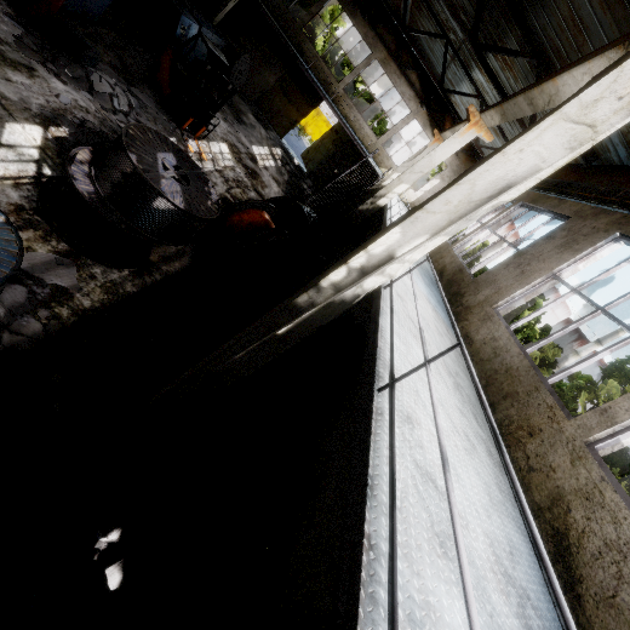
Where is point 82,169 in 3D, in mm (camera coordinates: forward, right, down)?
(6624, -3844, -2468)

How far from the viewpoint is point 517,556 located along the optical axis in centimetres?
318

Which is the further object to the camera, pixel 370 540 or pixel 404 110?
pixel 404 110

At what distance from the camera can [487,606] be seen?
7.35 ft

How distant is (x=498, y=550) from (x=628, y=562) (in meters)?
1.20

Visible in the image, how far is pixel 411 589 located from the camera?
68.5 inches

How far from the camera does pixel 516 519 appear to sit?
379 cm

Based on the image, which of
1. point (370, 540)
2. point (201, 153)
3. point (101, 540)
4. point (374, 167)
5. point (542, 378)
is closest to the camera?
point (370, 540)

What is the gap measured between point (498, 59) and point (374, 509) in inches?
591

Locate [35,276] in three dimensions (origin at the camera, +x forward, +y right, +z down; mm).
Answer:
(5921, -4042, -585)

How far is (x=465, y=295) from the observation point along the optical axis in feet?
30.1

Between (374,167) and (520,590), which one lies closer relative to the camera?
(520,590)

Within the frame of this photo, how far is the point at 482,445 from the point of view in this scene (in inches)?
172

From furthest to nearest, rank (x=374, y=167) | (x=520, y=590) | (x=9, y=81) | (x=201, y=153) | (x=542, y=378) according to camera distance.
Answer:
1. (x=374, y=167)
2. (x=201, y=153)
3. (x=9, y=81)
4. (x=542, y=378)
5. (x=520, y=590)

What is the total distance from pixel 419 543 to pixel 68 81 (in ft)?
38.6

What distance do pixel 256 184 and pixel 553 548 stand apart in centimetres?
1540

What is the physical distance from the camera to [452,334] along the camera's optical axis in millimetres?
7630

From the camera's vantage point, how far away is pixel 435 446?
3.05m

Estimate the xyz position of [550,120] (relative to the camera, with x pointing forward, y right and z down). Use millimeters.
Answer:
(3381, 2208, -1821)

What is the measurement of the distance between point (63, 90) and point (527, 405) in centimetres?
1134

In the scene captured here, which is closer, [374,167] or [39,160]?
[39,160]

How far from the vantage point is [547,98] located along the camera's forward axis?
256 inches

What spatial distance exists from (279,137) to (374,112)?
87.4 feet
